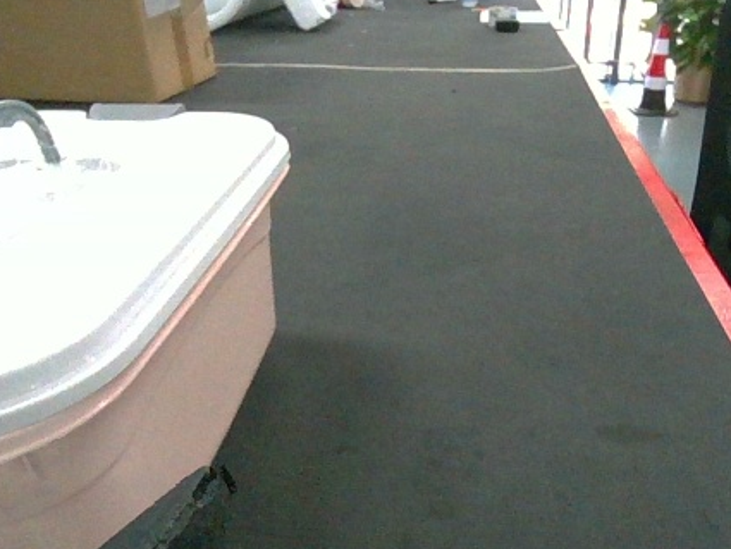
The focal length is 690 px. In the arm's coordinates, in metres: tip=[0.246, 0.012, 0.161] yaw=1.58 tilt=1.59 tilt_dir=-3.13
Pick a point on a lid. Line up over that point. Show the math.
Lid: at (61, 264)
Spot straight below the gripper: below the picture
Offset right in the picture ≈ -0.167 m
Offset up in the picture ≈ 0.186 m
Picture right, in the arm's axes = (cos(yaw), sin(yaw)) = (cos(1.58), sin(1.58)) = (-0.009, 1.000)
Picture up, in the arm's axes = (-sin(yaw), cos(yaw)) = (-1.000, -0.009)
Move = offset right * picture right + offset up * picture up = -0.167 * (-0.009, 1.000) + 0.186 * (-1.000, -0.009) = (-0.184, -0.169) m
Goal = tip + move = (0.246, 0.012) + (-0.184, -0.169) = (0.062, -0.157) m
Distance to move = sqrt((-0.184)^2 + (-0.169)^2) = 0.250 m
Lined up to begin with (within 0.02 m)? 0.250 >= 0.02, so no
